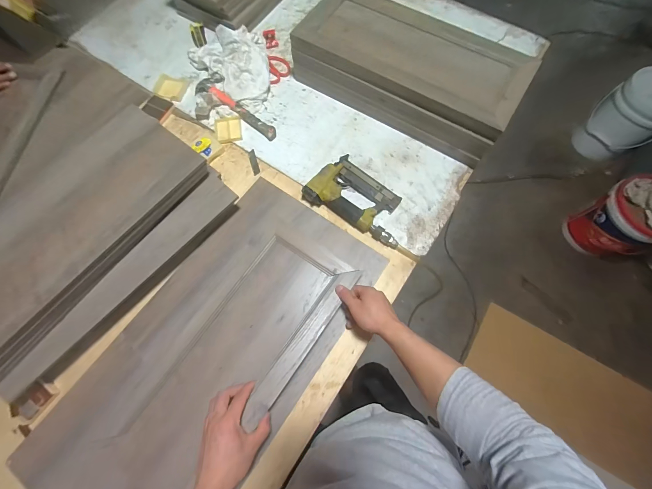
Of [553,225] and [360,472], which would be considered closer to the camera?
[360,472]

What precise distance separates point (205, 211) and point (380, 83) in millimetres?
543

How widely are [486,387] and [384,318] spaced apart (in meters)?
0.17

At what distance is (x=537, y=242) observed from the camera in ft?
5.15

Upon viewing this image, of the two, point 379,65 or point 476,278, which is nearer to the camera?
point 379,65

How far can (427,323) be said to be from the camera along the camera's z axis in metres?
1.38

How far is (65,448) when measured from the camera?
1.689 feet

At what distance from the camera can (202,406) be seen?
519 mm

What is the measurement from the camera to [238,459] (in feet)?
1.34

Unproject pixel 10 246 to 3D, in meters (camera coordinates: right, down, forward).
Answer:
(-0.580, 0.004, 0.517)

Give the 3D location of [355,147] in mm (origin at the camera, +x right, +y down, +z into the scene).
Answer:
(74, -244, 709)

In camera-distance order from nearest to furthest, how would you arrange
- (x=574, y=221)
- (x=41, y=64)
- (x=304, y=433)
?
1. (x=304, y=433)
2. (x=41, y=64)
3. (x=574, y=221)

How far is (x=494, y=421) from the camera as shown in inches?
12.91

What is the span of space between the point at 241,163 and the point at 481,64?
1.959 ft

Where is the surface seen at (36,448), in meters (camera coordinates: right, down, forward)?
(-0.527, 0.372, 0.512)

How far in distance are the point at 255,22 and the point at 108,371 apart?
3.345 ft

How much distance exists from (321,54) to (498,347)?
1.58m

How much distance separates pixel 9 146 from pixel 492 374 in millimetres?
2082

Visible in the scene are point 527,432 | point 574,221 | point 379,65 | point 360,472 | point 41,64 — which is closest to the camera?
point 527,432

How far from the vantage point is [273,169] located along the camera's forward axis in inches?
27.62

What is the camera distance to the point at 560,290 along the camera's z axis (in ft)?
4.99

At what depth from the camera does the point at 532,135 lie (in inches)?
65.94
